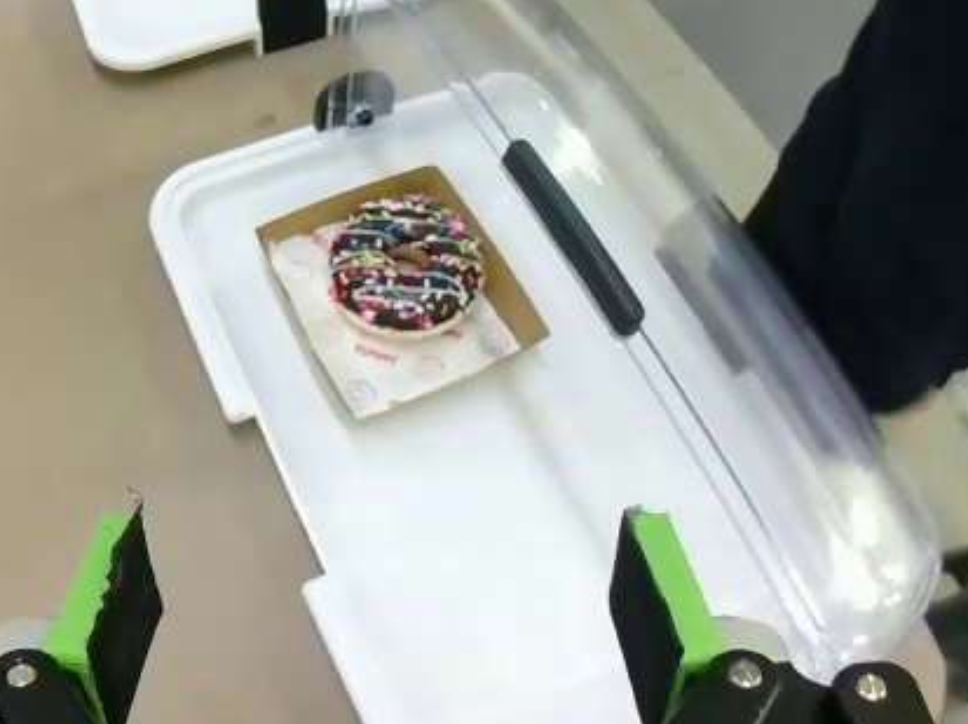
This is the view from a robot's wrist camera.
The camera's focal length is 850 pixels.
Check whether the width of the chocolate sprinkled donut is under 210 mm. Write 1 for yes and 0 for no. 1
